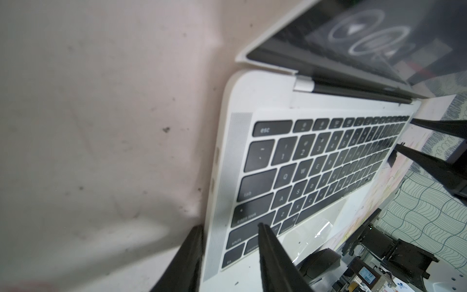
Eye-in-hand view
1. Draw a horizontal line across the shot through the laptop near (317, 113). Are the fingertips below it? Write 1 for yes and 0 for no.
1
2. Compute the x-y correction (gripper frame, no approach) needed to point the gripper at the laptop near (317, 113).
4.8 cm to the right, 6.1 cm up
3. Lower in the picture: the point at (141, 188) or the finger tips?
the finger tips
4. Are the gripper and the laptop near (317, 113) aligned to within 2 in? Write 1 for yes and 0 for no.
0
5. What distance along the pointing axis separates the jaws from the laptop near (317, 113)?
about 2.5 cm
